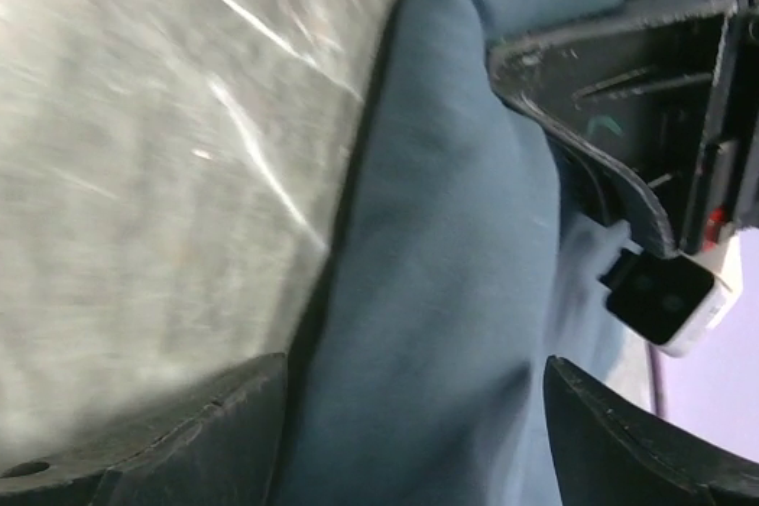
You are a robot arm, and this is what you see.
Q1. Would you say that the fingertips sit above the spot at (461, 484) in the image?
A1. yes

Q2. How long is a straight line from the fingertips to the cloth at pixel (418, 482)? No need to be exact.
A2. 1 in

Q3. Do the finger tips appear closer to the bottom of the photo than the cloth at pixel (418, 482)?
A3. no

